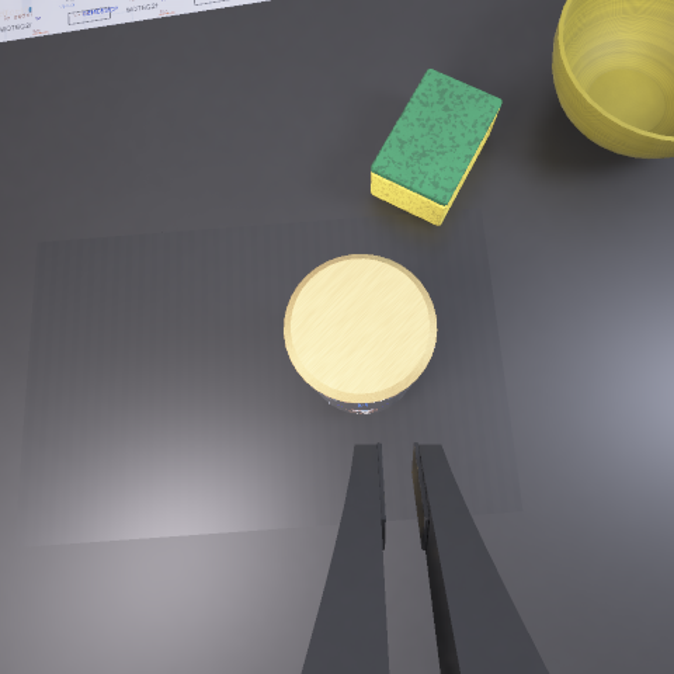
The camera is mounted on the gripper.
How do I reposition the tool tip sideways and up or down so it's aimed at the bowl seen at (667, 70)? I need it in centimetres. Roughly 22.8 centimeters right and 9.4 centimeters up.
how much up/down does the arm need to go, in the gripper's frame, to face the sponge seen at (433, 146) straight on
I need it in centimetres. Target offset 4.8 centimeters up.
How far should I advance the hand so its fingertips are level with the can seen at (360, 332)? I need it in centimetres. Close to 9.8 centimeters.
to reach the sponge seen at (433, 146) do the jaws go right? Yep
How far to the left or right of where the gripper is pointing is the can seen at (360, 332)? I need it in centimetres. 1.0 centimeters left to line up with the can seen at (360, 332).
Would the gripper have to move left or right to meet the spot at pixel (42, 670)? Left for the spot at pixel (42, 670).
